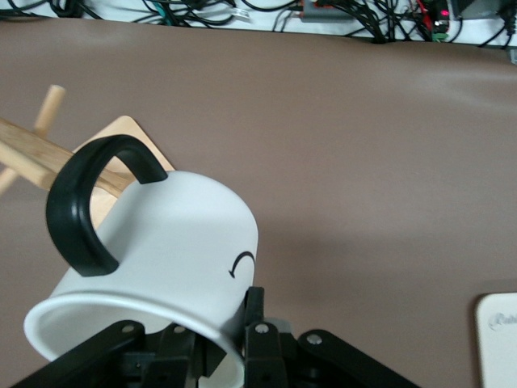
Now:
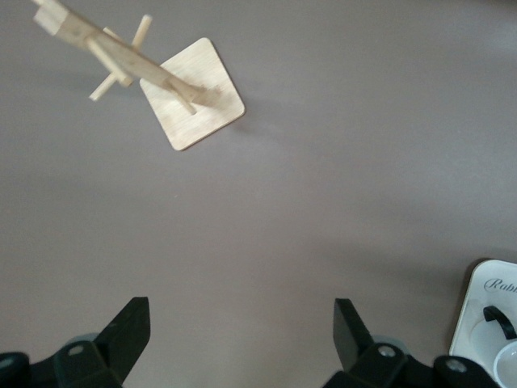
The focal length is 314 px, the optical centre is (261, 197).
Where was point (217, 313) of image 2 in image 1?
out of view
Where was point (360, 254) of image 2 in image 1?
[361, 328]
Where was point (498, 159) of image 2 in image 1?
[457, 192]
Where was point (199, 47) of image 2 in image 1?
[120, 126]
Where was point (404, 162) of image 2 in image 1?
[376, 213]
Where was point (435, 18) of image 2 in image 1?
[363, 71]
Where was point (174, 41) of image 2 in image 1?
[84, 125]
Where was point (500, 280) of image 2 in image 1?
[501, 314]
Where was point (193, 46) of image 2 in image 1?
[113, 126]
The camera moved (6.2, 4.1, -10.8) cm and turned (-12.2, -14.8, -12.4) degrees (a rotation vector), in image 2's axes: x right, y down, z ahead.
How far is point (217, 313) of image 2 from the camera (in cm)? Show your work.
In image 1: out of view, so can't triangulate
Depth ≈ 64.3 cm
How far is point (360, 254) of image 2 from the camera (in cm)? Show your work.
In image 1: (361, 328)
Lens distortion: small
With the camera's turn undone = (361, 328) rotated by (12.2, 14.8, 12.4) degrees = (422, 292)
Disparity in x = 422 - 360 = 62 px
Pixels from centre = 422 - 261 = 161 px
Depth = (focal length * move right - pixels from centre * move ahead) / disparity = (314 * 6.2 - 161 * (-10.8)) / 62 = (1946.8 - (-1738.8)) / 62 = 3685.6 / 62 = 59.4 cm
